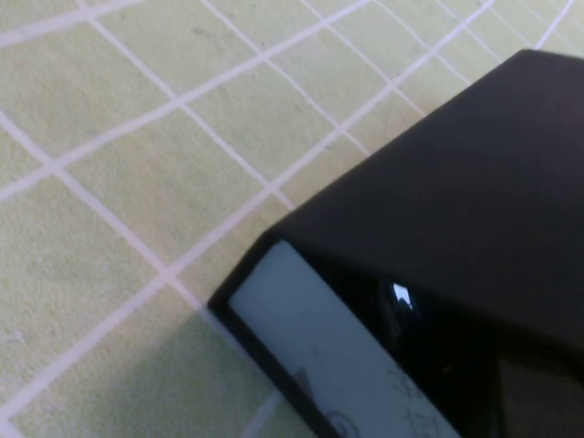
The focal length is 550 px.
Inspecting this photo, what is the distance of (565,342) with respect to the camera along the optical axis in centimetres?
8.6

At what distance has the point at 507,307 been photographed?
95mm

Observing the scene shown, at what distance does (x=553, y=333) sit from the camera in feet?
0.287

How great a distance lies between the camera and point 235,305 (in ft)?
0.423

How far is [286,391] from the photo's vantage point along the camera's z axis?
0.423ft

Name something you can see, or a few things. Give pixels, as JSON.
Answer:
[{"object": "black lid", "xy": [438, 200]}]
